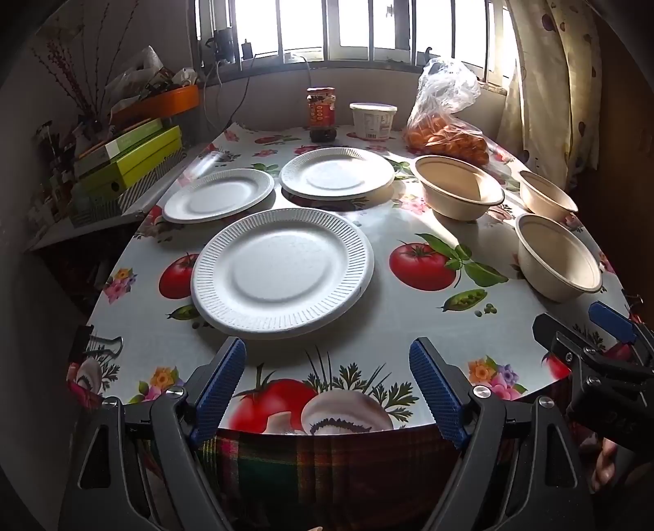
Q: Who's closer to the camera, the point at (527, 173) or the point at (231, 256)?
A: The closer one is the point at (231, 256).
Q: Find the depth of the point at (240, 362).
A: 4.1 inches.
Q: please estimate depth for the point at (257, 142)
A: About 22.9 inches from the camera.
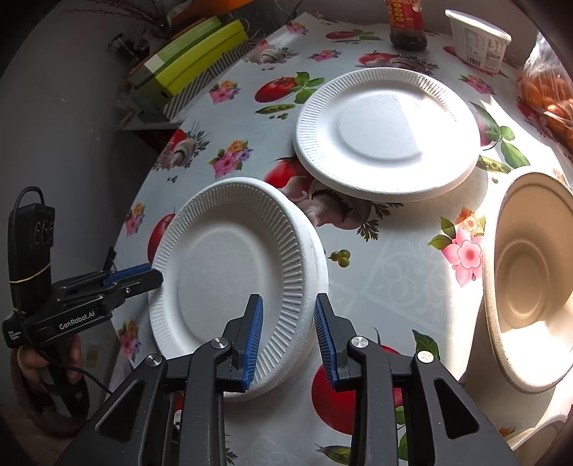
Q: Who's closer to the camera, the point at (306, 125) or the point at (380, 242)?
A: The closer one is the point at (380, 242).
Q: Find the depth of the point at (384, 178).
A: 5.9 inches.
Q: please estimate depth for the point at (409, 239)
A: About 5.2 inches from the camera.
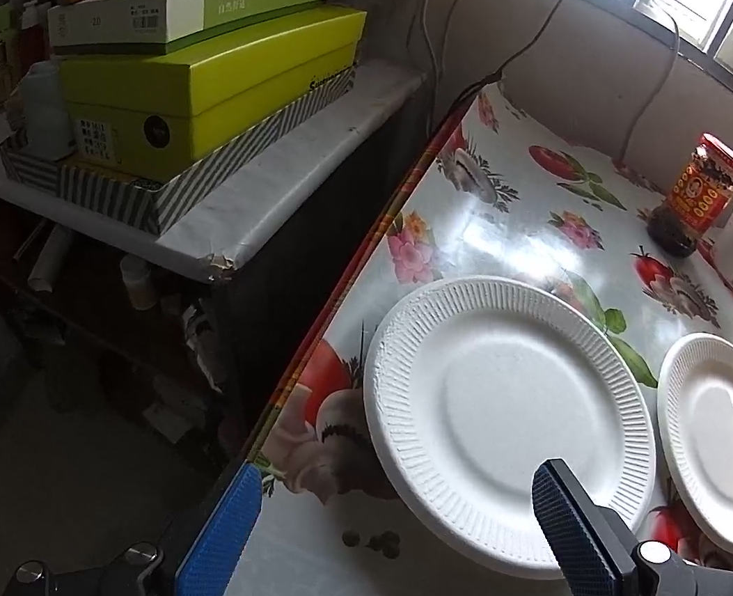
Q: Who's closer to the camera, the point at (146, 351) or the point at (600, 426)?
A: The closer one is the point at (600, 426).
Q: Find the depth of the point at (645, 416).
A: 8.3 inches.
Q: please estimate depth for the point at (179, 185)
A: About 10.0 inches from the camera.
